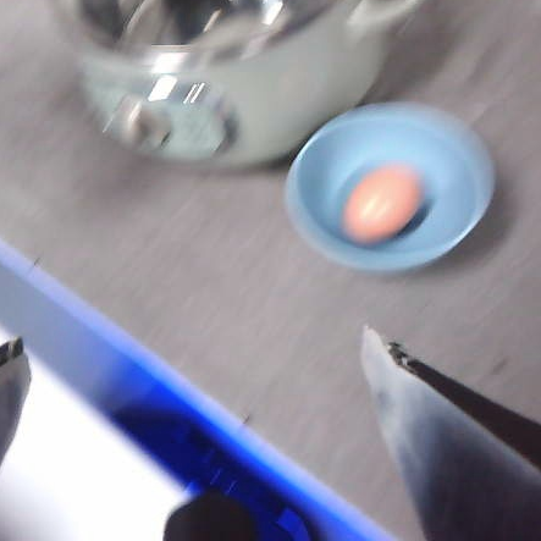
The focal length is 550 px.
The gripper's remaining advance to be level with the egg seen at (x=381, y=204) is 23.4 centimetres.
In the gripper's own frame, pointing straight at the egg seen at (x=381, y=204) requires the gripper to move down.
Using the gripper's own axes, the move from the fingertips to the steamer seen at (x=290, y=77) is 5.8 centimetres right, 4.6 centimetres up and 25.0 centimetres forward.
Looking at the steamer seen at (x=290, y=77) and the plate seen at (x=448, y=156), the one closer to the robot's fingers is the steamer.
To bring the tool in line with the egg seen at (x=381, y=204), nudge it right.
